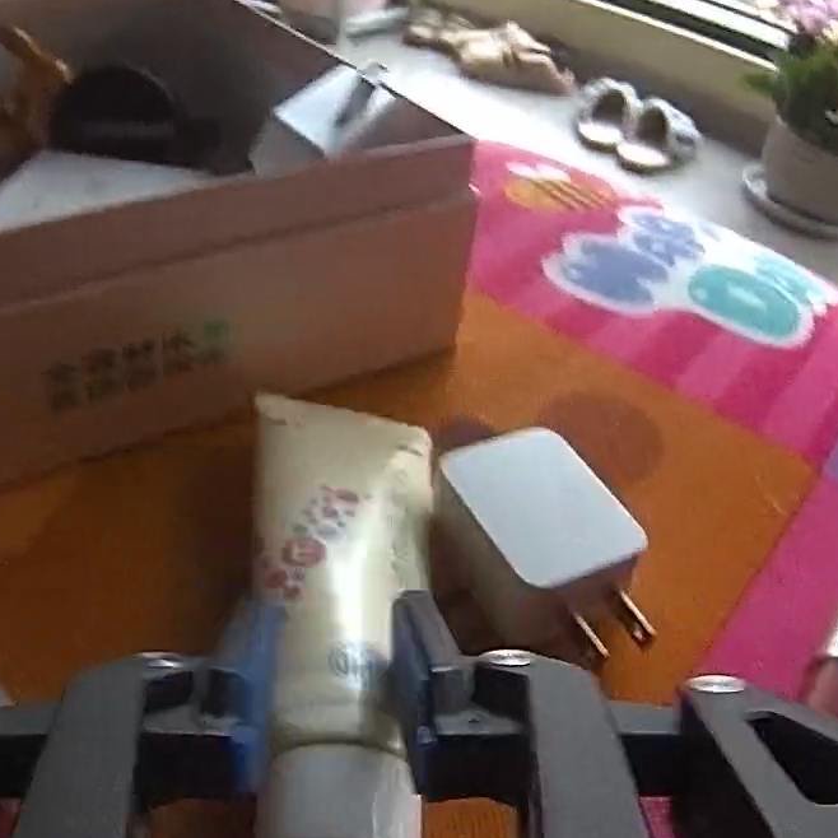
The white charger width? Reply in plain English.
4.0 cm or so.
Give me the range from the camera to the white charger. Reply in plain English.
19.9 cm.
